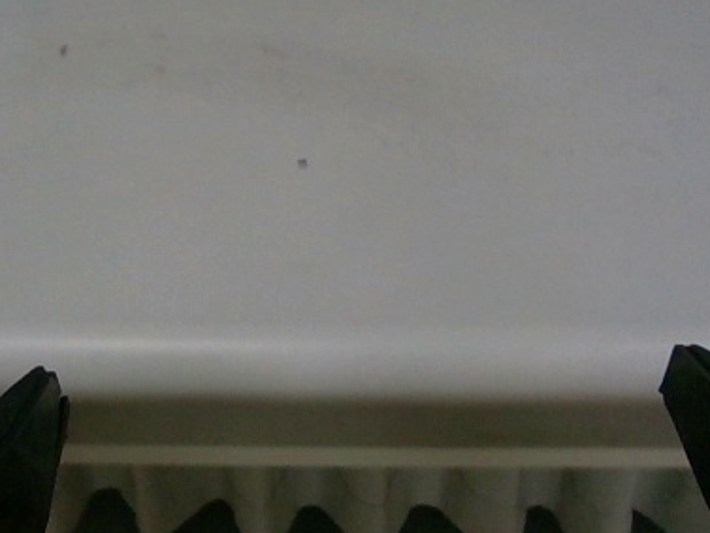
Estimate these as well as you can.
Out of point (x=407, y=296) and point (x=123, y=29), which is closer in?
point (x=407, y=296)

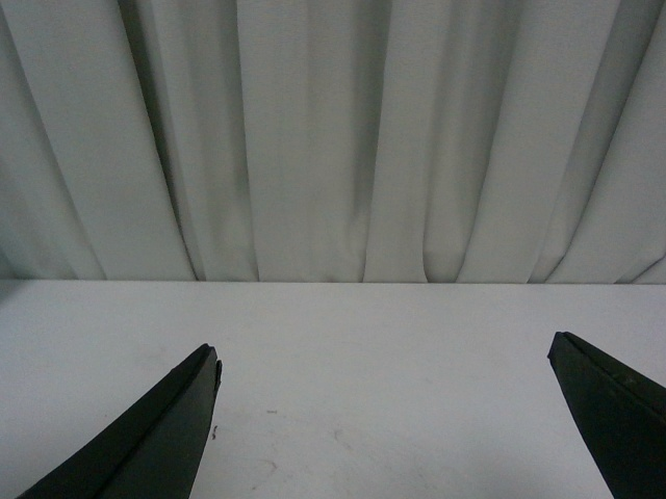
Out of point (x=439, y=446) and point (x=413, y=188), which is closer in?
point (x=439, y=446)

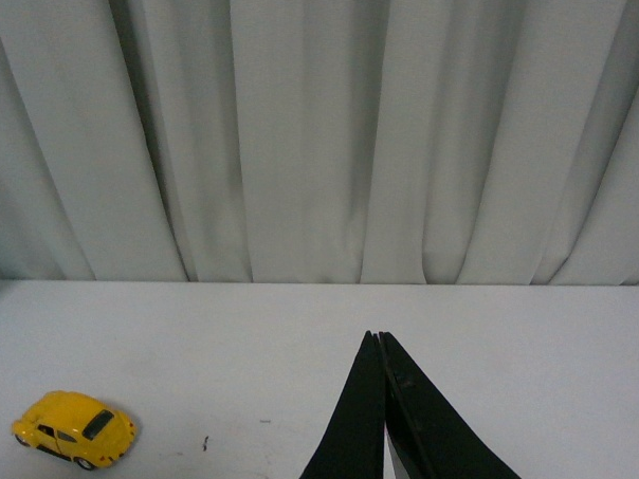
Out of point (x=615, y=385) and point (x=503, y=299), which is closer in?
point (x=615, y=385)

